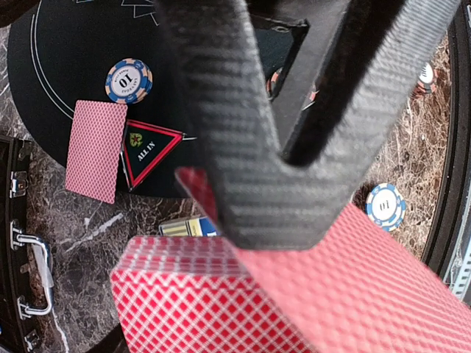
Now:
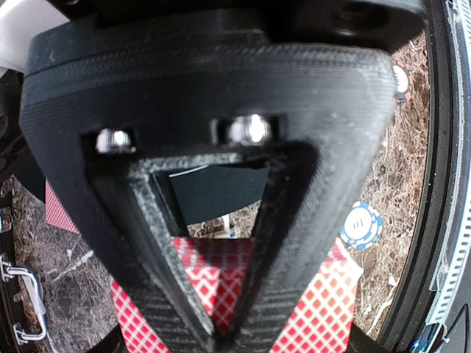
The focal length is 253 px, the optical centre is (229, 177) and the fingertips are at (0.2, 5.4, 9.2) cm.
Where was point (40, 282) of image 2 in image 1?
[51, 252]
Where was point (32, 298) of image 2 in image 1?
[40, 270]
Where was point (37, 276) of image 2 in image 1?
[49, 246]
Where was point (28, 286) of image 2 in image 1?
[37, 256]
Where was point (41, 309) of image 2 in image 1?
[49, 282]
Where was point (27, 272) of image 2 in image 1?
[38, 240]
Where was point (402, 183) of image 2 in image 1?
[423, 171]
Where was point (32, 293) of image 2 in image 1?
[40, 264]
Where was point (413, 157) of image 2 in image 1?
[434, 147]
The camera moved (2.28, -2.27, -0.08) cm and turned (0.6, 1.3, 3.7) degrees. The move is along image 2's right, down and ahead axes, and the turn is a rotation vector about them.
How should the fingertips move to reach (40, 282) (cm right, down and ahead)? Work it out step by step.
Same point in image 1: (51, 252)
Lens distortion: too large to triangulate
Depth ≈ 21.5 cm
Right of the camera ≈ -21.5 cm
Down from the camera ≈ 11.9 cm
Offset = (right, down, depth) − fingertips = (-21.5, 11.9, 21.5) − (0.2, 5.4, 9.2) = (-21.7, 6.5, 12.3) cm
Between the fingers? no
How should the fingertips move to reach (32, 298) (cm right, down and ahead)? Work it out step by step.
Same point in image 1: (40, 270)
Lens distortion: too large to triangulate
Depth ≈ 20.4 cm
Right of the camera ≈ -22.6 cm
Down from the camera ≈ 13.9 cm
Offset = (right, down, depth) − fingertips = (-22.6, 13.9, 20.4) − (0.2, 5.4, 9.2) = (-22.8, 8.5, 11.2) cm
Between the fingers? no
